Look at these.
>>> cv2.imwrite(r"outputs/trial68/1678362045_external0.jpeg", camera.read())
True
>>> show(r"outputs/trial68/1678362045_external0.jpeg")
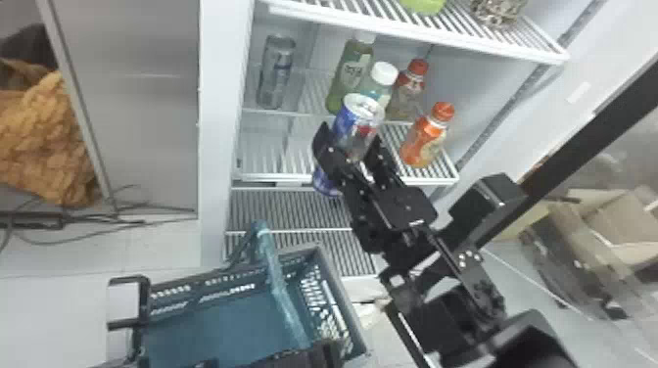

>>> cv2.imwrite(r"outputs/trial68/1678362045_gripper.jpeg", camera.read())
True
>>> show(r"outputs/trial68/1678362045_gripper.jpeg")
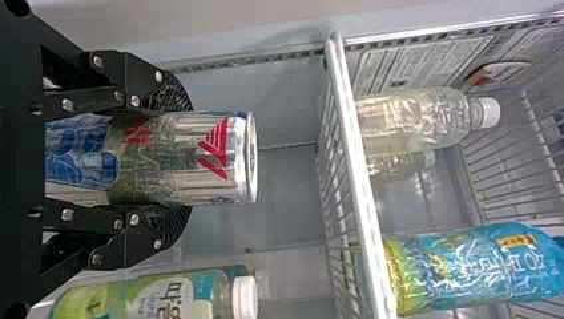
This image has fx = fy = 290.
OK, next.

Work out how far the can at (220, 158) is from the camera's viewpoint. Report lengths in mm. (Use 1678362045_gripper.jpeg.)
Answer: 142
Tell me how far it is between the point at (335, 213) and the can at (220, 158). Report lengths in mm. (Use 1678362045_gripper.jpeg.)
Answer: 275
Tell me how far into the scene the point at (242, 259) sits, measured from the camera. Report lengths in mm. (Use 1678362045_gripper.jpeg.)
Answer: 524
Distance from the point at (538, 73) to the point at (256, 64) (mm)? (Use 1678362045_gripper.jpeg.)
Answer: 373
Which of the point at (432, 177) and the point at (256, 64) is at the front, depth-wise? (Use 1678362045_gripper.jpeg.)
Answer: point at (256, 64)
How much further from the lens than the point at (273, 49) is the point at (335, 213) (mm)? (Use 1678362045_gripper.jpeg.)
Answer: 102
